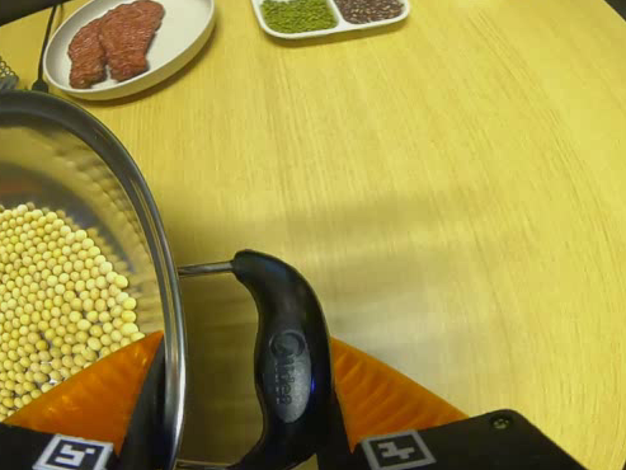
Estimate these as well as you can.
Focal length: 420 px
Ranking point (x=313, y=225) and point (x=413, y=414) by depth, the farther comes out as point (x=313, y=225).
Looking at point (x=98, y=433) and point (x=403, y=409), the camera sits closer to point (x=98, y=433).
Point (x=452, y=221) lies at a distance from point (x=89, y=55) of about 39.3 cm.
